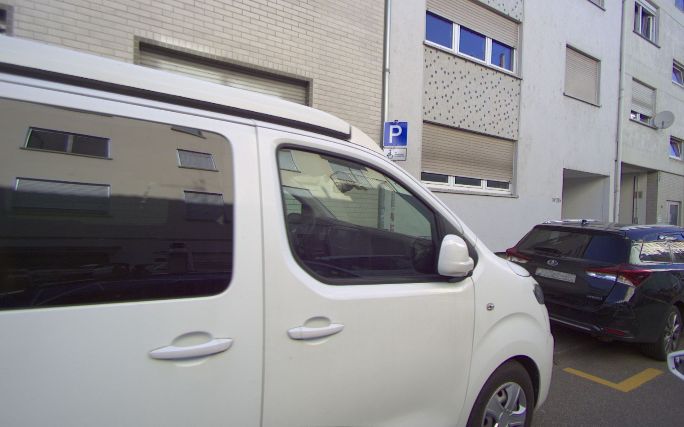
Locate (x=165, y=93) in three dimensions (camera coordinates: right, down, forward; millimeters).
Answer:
(-525, -345, 1030)

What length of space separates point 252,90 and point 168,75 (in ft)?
0.92

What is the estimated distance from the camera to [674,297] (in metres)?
4.07

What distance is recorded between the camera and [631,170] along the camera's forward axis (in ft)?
44.9

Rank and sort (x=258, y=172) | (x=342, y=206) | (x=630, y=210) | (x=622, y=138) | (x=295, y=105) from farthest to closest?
1. (x=630, y=210)
2. (x=622, y=138)
3. (x=342, y=206)
4. (x=295, y=105)
5. (x=258, y=172)

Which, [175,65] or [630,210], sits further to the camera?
[630,210]

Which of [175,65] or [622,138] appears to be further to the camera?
[622,138]

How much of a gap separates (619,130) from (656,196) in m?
3.85

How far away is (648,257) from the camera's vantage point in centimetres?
387

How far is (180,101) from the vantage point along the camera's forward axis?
1.23m

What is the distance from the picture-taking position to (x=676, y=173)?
14243mm

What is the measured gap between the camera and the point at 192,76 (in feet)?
3.68

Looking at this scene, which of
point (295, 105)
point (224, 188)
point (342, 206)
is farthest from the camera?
point (342, 206)

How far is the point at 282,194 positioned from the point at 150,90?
57 cm

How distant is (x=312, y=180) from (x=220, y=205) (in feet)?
1.71

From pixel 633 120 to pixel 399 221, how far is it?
14539 mm

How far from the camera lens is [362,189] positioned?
1619 millimetres

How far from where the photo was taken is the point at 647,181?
1326 centimetres

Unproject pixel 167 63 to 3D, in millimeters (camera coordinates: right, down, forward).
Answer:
(-561, -466, 1114)

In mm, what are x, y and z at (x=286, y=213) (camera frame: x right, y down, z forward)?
(-227, -9, 1385)

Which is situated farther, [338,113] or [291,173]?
[338,113]

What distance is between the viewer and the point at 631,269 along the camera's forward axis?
364 centimetres

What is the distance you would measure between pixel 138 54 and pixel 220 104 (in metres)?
0.29
